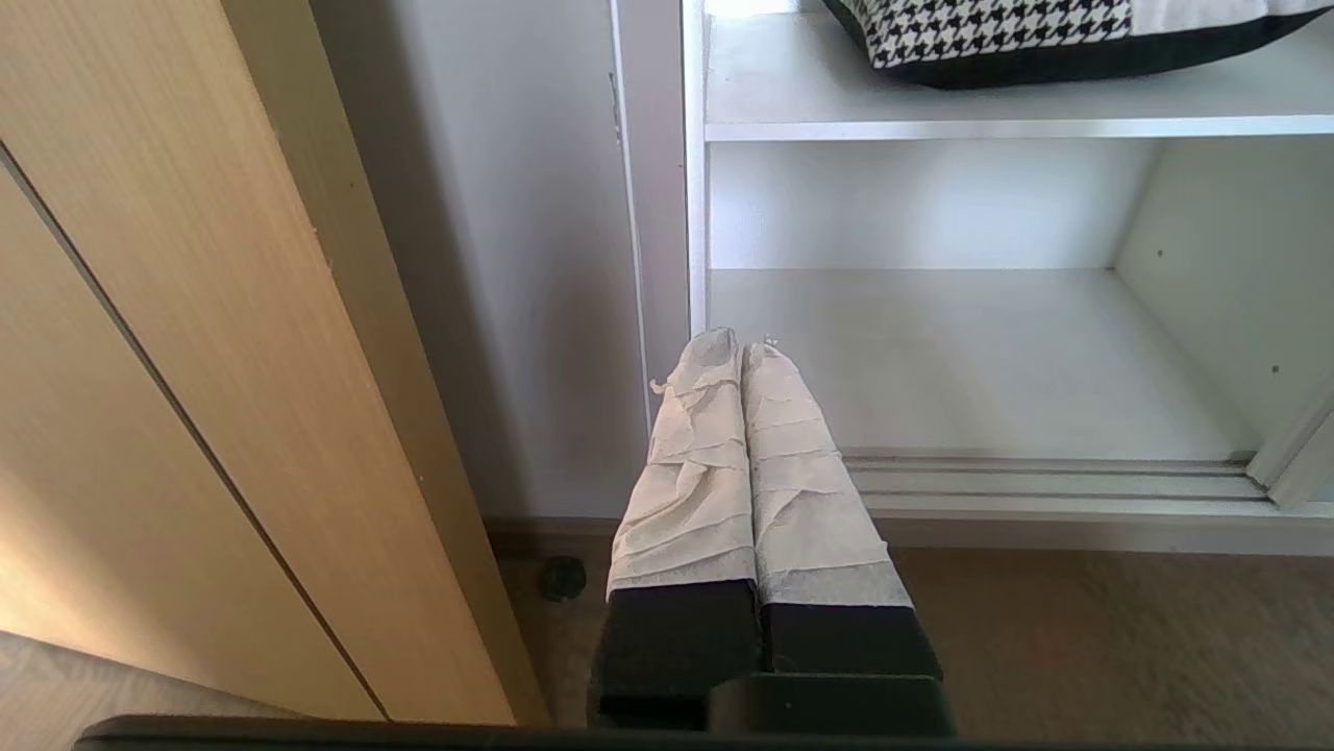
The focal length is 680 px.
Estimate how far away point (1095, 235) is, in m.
1.198
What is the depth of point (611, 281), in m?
0.652
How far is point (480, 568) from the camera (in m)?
0.497
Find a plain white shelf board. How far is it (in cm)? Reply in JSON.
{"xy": [798, 90], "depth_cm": 74.4}
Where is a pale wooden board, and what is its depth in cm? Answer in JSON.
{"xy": [146, 582], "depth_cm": 61.1}
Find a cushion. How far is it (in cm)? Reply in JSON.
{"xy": [942, 43], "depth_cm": 65.0}
